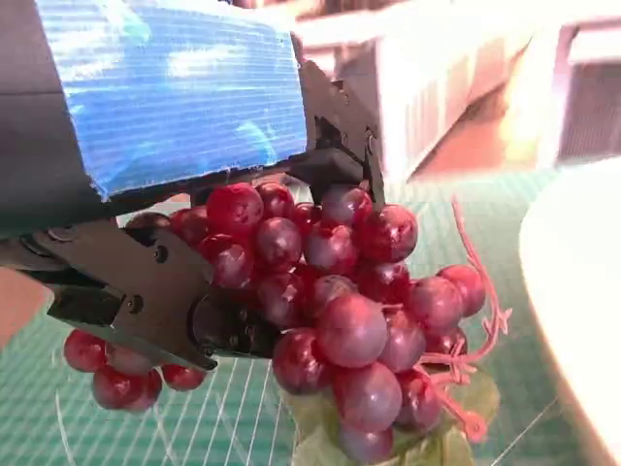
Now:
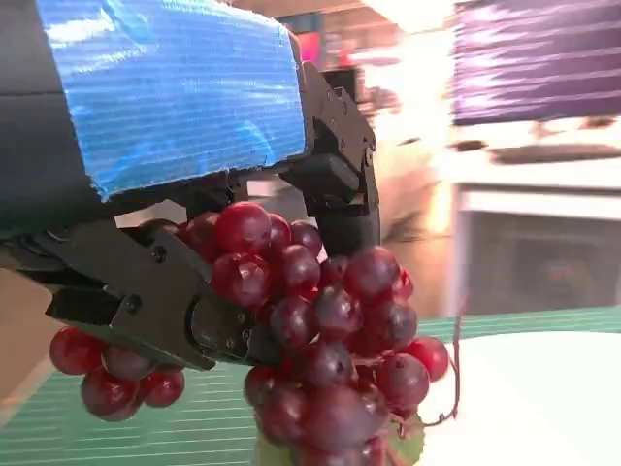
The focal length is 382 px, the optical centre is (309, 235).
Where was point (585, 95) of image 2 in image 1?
out of view
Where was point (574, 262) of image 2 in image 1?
out of view
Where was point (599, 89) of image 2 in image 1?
out of view
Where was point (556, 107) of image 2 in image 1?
out of view
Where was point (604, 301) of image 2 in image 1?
out of view
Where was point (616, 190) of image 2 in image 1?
out of view
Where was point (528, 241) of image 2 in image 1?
out of view
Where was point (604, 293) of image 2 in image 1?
out of view
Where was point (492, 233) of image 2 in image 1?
[606, 88]
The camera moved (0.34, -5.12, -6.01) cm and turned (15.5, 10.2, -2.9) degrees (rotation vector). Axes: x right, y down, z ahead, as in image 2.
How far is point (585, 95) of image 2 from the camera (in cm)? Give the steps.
Match in image 1: out of view, so can't triangulate
Depth by eye ≈ 120.4 cm
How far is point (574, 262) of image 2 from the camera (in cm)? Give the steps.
Match in image 1: out of view, so can't triangulate
Depth by eye ≈ 130.3 cm
